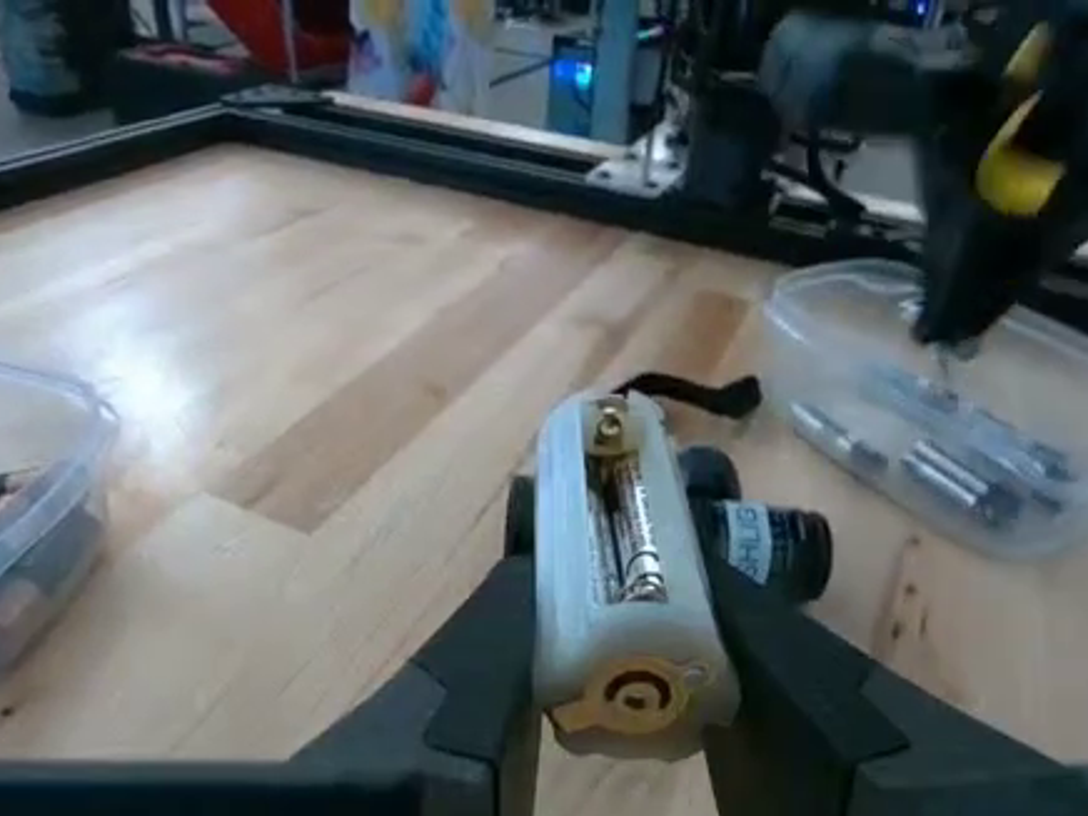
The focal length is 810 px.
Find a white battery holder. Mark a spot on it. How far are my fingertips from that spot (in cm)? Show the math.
Where the fingertips would meet: at (610, 596), depth ~ 11.0 cm
White battery holder: at (617, 572), depth ~ 9.5 cm
Forward = object depth - fingertip depth = 9.5 - 11.0 = -1.5 cm
Right of the fingertips ~ -0.1 cm
Down from the fingertips ~ -0.5 cm
Straight-line distance = sqrt(forward**2 + right**2 + down**2) = sqrt((-1.5)**2 + (-0.1)**2 + (-0.5)**2) = 1.6 cm
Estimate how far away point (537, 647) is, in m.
0.089
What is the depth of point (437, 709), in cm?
6.6
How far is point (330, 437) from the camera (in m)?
0.302
